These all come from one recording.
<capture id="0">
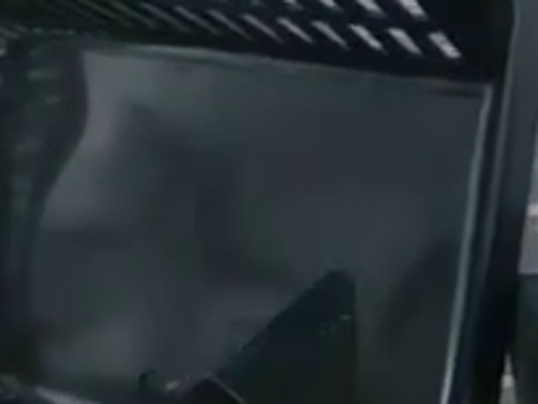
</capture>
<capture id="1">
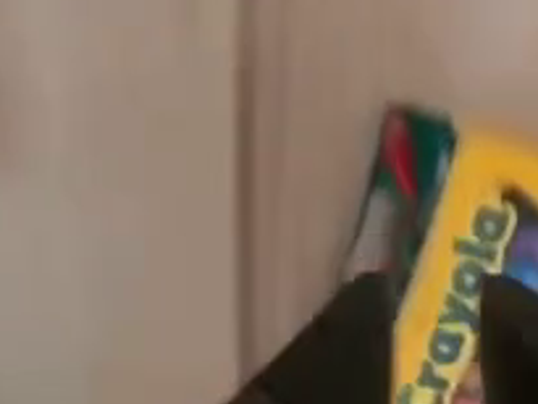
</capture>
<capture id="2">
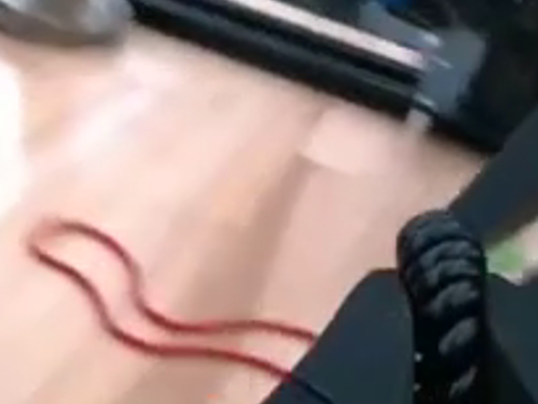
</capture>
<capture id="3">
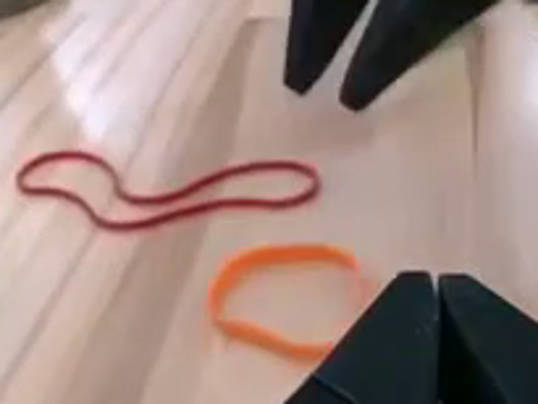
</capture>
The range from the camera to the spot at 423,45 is 30 cm.
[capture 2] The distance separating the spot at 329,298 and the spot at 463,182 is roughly 19 cm.
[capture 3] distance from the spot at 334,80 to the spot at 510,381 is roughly 39 cm
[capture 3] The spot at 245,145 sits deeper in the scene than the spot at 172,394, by 12 cm.
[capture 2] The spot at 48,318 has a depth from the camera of 33 cm.
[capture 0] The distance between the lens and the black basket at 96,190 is 19 cm.
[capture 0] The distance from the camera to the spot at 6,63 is 20 cm.
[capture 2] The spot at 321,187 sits 48 cm from the camera.
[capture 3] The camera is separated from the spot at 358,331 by 9 cm.
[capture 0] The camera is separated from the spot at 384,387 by 16 cm.
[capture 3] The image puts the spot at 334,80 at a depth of 45 cm.
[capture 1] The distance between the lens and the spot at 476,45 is 18 cm.
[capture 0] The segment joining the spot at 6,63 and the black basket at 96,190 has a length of 4 cm.
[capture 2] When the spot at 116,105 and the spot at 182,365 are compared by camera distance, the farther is the spot at 116,105.
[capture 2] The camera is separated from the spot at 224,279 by 38 cm.
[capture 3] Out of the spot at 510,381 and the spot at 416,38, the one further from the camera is the spot at 416,38.
